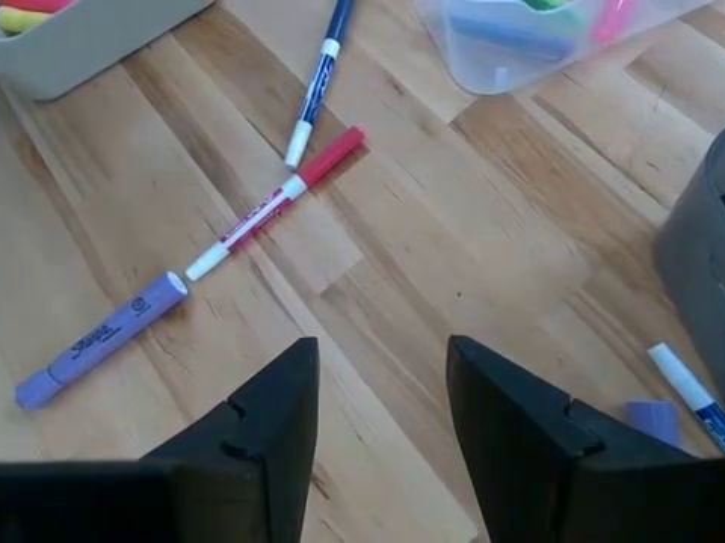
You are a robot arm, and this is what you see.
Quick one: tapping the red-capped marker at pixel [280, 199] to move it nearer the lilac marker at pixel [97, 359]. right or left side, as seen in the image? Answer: right
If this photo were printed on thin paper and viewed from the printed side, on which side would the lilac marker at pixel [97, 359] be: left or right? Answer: left
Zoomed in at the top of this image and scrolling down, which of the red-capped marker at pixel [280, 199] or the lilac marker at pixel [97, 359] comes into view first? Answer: the red-capped marker
